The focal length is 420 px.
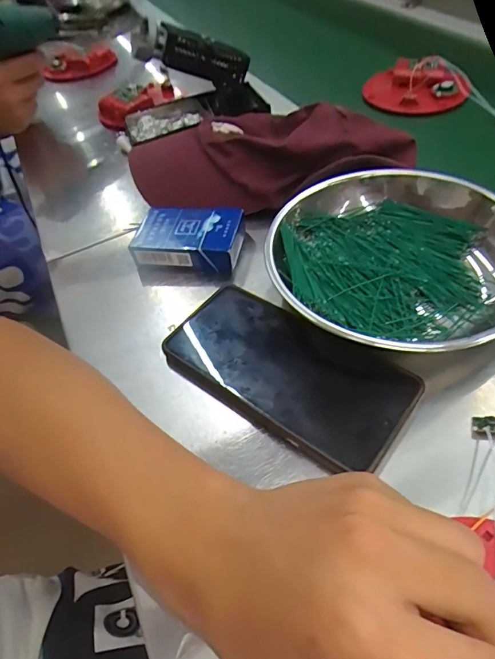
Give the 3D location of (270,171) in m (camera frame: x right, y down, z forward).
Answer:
(0.020, -0.144, 0.384)

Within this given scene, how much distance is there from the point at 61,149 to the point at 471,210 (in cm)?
70.1

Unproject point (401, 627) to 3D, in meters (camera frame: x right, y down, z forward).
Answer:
(0.046, 0.089, 0.127)

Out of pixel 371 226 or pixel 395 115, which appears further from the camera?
pixel 395 115

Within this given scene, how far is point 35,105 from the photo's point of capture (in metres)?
0.640

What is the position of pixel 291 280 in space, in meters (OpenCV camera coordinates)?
(0.032, -0.036, 0.310)

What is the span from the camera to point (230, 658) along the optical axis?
0.167 metres

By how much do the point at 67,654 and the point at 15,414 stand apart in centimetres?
17.3

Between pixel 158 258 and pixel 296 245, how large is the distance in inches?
4.62

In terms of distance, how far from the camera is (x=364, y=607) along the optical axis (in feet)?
0.417

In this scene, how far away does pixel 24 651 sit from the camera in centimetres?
29.2

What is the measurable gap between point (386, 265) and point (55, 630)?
35.9 centimetres

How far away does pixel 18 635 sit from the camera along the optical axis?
0.303 metres

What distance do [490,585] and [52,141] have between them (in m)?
0.825

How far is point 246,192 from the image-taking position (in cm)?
40.0

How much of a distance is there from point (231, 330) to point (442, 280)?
0.161 metres

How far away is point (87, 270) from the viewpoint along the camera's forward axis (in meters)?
0.418

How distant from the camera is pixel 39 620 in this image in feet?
1.036

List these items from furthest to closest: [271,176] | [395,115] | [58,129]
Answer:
1. [58,129]
2. [395,115]
3. [271,176]

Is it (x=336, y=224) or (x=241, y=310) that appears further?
(x=336, y=224)

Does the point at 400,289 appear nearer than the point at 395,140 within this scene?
Yes

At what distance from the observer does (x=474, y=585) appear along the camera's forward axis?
153 mm

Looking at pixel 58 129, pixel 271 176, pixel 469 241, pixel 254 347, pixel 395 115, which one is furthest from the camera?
pixel 58 129
